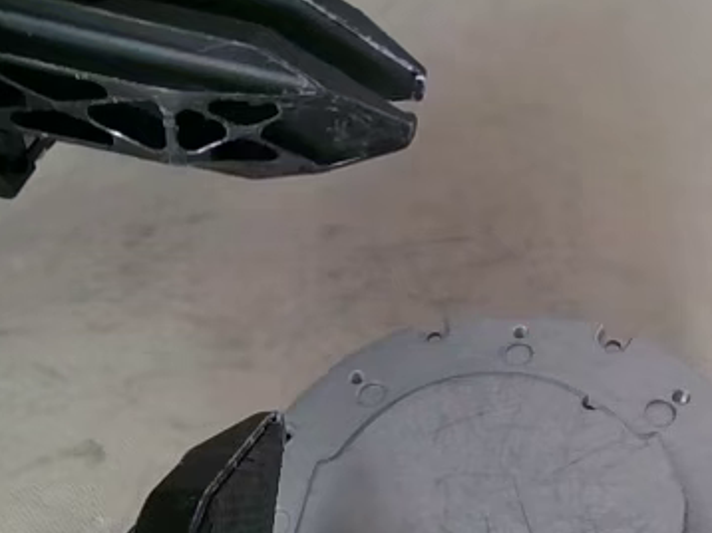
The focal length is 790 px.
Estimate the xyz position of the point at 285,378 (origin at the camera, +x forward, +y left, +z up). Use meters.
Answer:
(0.179, 0.016, -0.026)

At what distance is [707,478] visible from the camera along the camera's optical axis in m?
0.101

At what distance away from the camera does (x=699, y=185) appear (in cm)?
19.3

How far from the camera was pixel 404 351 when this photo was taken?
12.2cm

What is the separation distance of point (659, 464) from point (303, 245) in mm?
123

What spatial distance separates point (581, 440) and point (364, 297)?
0.293ft

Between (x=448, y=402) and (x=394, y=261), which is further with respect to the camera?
(x=394, y=261)

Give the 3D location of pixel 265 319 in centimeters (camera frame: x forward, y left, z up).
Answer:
(19.3, 2.1, -1.3)

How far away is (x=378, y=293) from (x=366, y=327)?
1.1cm

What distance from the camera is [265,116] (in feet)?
0.412

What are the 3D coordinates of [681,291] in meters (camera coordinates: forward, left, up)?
(0.170, -0.073, -0.005)

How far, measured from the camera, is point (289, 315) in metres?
0.193

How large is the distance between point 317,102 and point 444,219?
0.289 feet

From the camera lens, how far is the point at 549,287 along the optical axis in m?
0.180

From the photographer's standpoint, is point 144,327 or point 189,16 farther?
point 144,327

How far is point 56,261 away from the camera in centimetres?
22.3

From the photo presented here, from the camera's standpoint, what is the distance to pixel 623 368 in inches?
4.44

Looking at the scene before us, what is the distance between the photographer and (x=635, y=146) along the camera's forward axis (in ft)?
0.686

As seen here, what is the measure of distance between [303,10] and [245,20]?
0.43 inches

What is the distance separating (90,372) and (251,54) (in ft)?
0.342

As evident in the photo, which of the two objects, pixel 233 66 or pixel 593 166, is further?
pixel 593 166
